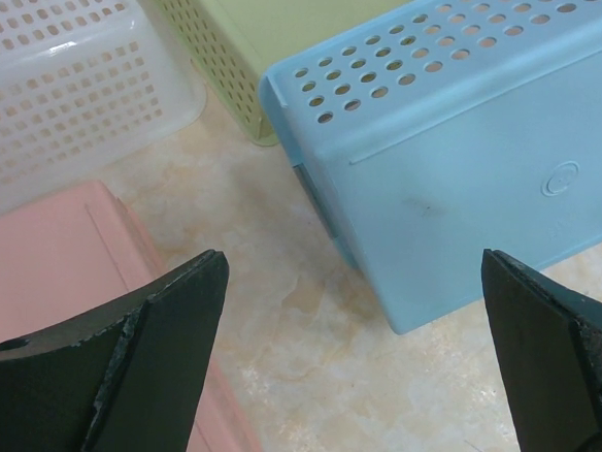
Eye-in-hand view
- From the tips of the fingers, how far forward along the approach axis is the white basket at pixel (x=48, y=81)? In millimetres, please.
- Around 183 mm forward.
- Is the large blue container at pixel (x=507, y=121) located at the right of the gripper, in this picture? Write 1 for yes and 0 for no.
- 1
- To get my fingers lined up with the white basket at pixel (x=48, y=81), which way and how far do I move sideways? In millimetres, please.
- About 213 mm to the left.
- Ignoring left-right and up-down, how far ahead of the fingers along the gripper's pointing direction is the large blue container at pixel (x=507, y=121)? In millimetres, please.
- Around 94 mm to go.
